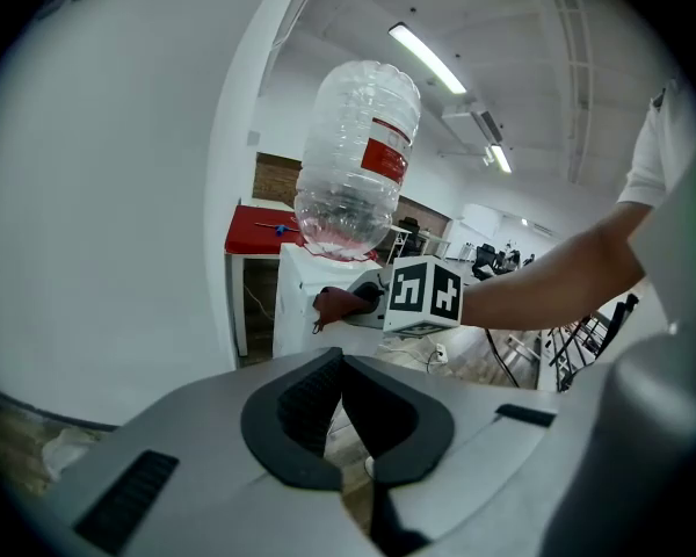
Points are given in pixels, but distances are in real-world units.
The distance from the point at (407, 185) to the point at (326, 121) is 3.78 metres.
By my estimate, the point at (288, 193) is 2.48 metres from the camera.
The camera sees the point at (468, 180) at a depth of 4.27 metres.
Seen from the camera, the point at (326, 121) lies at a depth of 0.26 metres.
